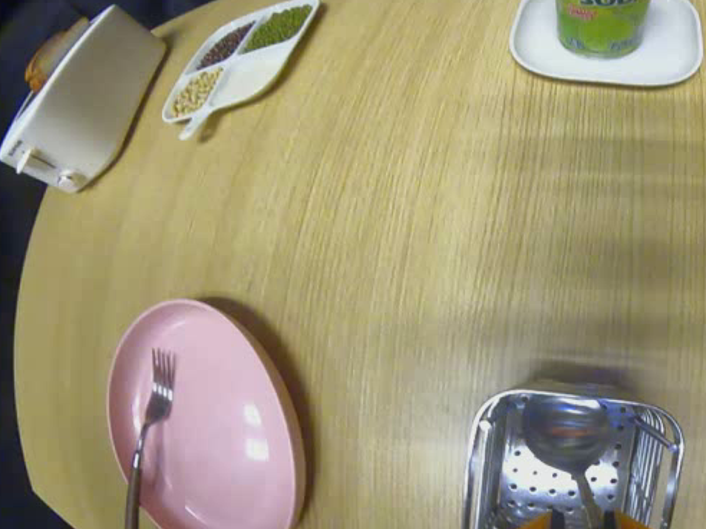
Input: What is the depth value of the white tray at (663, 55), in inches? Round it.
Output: 9 in or so.
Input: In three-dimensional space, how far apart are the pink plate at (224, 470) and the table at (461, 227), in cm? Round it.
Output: Just about 25 cm.
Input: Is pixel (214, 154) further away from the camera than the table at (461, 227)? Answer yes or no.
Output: yes
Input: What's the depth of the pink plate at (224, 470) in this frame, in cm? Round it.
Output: The pink plate at (224, 470) sits about 30 cm away.
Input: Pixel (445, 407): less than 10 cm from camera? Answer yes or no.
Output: no
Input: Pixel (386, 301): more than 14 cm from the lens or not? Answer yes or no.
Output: yes
